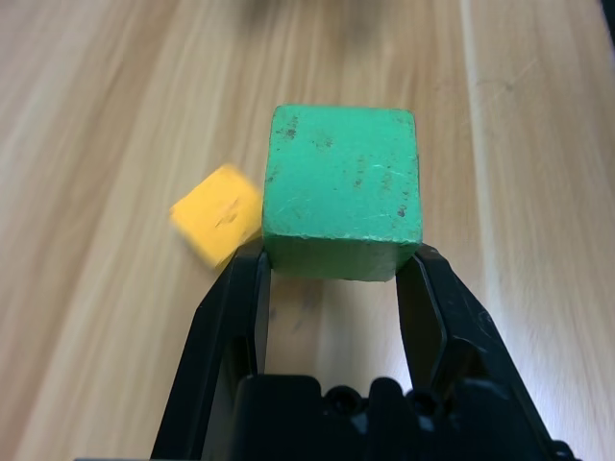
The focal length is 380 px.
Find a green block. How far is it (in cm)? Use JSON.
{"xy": [342, 218], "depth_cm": 9.1}
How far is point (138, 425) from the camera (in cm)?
17.7
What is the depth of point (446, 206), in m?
0.208
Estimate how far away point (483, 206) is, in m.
0.205
